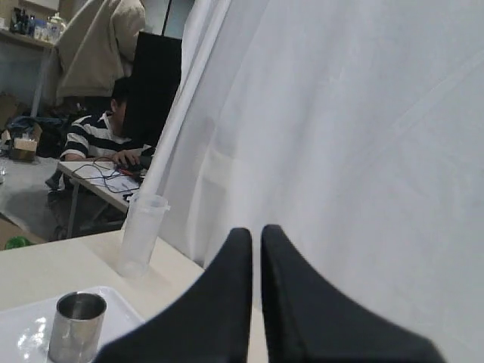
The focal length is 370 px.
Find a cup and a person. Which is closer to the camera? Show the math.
Cup: pixel (76, 326), depth ≈ 53.8 cm
Person: pixel (98, 136), depth ≈ 191.2 cm
Compare the depths: 53.8 < 191.2
Closer to the camera: cup
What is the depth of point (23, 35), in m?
4.038
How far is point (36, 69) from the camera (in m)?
4.555
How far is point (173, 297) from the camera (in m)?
0.797
